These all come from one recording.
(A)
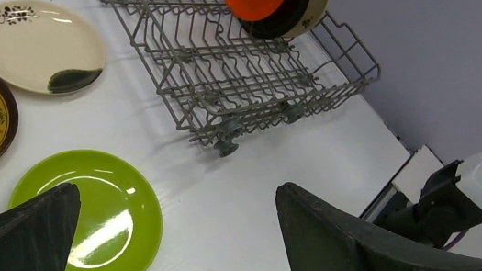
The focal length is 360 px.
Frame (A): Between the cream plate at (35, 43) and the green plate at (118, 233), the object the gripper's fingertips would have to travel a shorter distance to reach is the green plate.
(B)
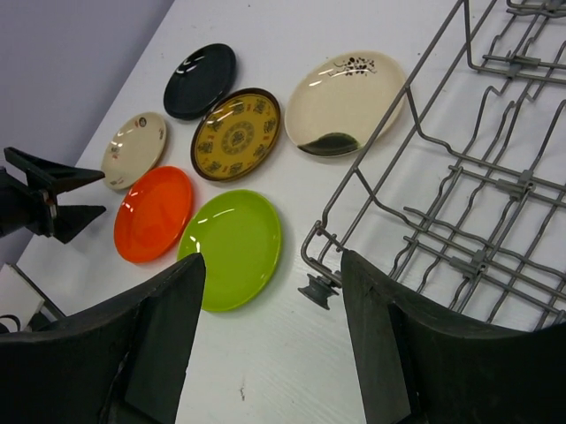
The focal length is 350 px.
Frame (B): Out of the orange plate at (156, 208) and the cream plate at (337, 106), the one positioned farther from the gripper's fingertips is the orange plate.
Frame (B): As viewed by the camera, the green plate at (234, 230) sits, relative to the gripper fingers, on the left.
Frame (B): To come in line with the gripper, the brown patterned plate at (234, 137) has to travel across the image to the right.
